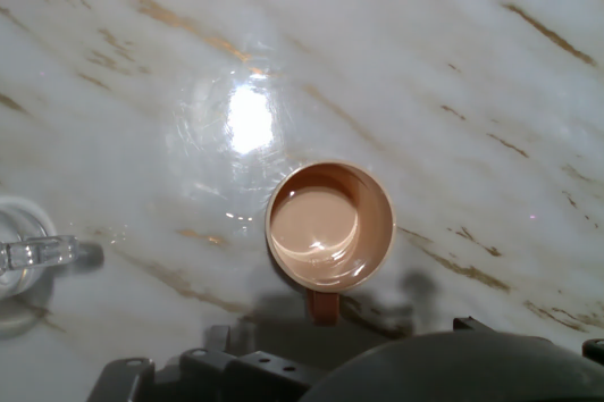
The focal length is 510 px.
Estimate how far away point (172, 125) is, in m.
0.423
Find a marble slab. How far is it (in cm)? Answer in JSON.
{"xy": [128, 111], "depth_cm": 42.3}
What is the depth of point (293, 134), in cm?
42.3
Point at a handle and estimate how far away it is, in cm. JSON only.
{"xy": [41, 251], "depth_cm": 34.6}
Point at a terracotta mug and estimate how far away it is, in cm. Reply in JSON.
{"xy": [330, 215], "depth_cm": 41.7}
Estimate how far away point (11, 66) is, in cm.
42.3
